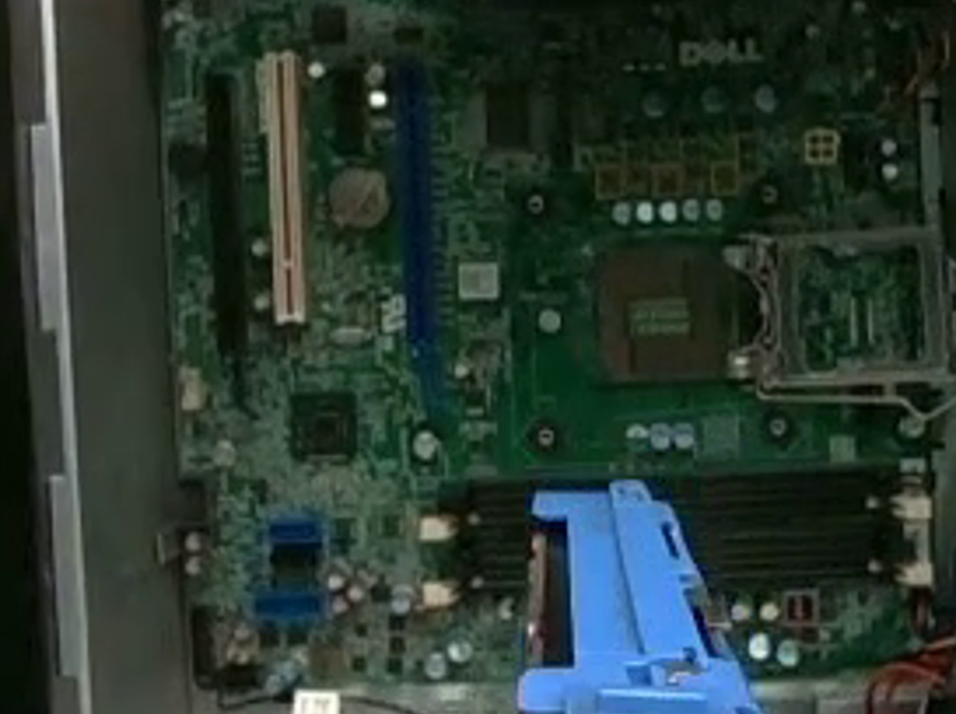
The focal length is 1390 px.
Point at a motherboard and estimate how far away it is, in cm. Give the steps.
Position in the image: (509, 246)
Endpoints: (172, 324), (946, 305)
Span in pixels = √((946 - 172)² + (324 - 305)²) = 774 px
Actual span ≈ 24.6 cm
Distance = focal length · actual span / span in pixels = 1390 · 24.6 / 774 = 44.2 cm
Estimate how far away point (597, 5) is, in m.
0.434
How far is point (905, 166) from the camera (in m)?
0.443
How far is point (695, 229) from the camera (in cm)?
44.5
